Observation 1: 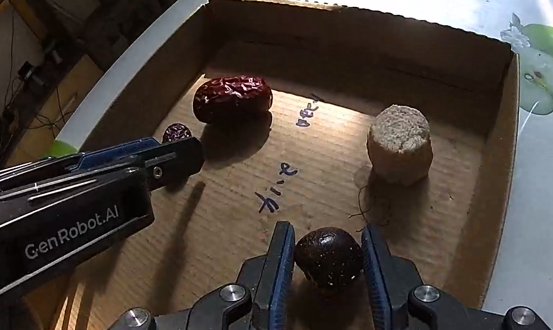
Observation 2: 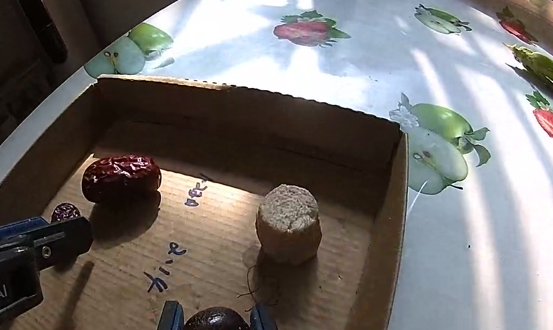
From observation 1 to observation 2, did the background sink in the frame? yes
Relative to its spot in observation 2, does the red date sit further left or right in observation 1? right
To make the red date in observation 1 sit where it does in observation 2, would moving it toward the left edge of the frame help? yes
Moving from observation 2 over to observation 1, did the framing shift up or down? down
